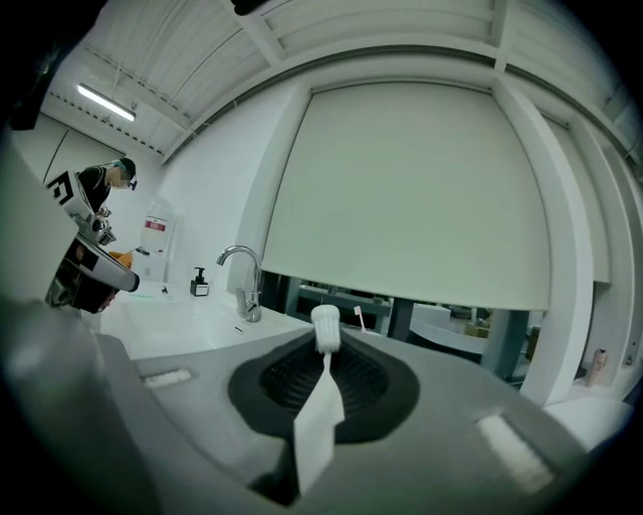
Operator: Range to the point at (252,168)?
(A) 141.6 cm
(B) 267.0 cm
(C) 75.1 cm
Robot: (C)
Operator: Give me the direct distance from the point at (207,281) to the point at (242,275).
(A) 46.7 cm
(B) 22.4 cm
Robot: (B)
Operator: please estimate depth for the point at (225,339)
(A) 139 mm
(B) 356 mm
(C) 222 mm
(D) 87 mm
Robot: (B)
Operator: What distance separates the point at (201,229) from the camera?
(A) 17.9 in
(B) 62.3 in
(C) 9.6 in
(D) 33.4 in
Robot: (D)
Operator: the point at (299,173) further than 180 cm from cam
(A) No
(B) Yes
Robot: (A)
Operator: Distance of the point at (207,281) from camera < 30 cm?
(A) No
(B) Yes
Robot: (A)
